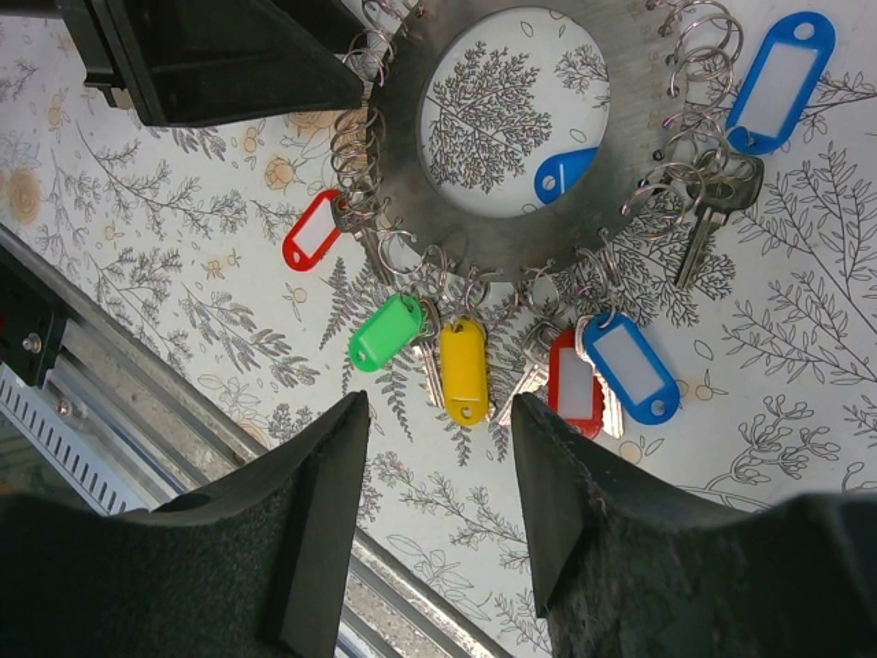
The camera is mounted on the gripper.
Suppose a gust pushed the yellow key at column 461, row 342 leftward in the camera's view. Would that bring it nearer to the plain silver key at column 735, row 191 side to side?
No
Suppose a light puff of air blows the green key at column 388, row 332 slightly toward the camera's left. Do the green key at column 388, row 332 and the plain silver key at column 735, row 191 end up further apart or closer together?
Further apart
A caption banner slides in from one edge of the photo. From which edge, top or bottom, must it come to cover the green key at column 388, row 332 before the plain silver key at column 735, row 191?
Bottom
Working up from the photo's lower edge, would the yellow key at column 461, row 342 be met later than the plain silver key at column 735, row 191?
No
